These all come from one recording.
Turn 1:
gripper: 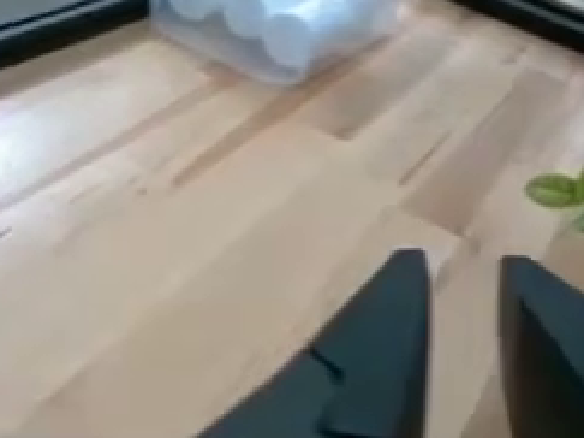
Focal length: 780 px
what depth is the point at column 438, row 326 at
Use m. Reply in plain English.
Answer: Somewhere near 0.373 metres.
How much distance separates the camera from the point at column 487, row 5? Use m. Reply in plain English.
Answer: It's about 0.764 metres away.
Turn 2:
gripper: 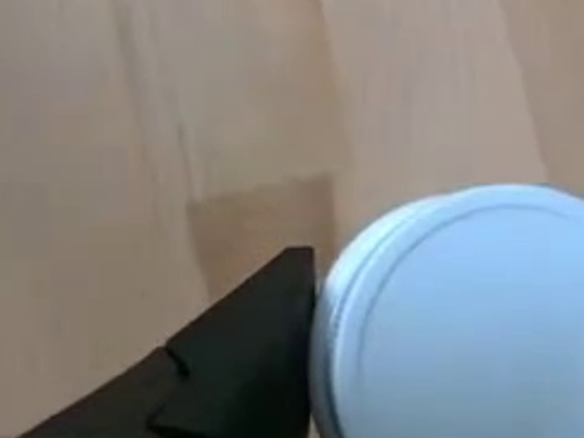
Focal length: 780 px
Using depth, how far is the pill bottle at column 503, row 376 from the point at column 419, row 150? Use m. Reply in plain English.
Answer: 0.113 metres
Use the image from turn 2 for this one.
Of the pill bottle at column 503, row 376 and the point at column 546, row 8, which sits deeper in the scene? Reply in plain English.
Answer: The point at column 546, row 8 is the farther one.
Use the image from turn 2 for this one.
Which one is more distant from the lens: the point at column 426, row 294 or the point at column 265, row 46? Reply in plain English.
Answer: The point at column 265, row 46 is farther.
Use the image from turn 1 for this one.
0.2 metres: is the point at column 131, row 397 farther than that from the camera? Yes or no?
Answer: Yes
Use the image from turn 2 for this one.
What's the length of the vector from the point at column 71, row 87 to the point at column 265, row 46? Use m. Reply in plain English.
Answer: About 0.043 metres, straight-line.
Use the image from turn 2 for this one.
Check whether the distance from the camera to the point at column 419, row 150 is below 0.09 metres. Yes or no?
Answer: No
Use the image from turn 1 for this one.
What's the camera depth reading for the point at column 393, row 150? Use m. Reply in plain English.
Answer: I'd say 0.500 metres.
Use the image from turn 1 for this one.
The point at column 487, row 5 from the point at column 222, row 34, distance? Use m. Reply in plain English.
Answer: Looks like 0.341 metres.
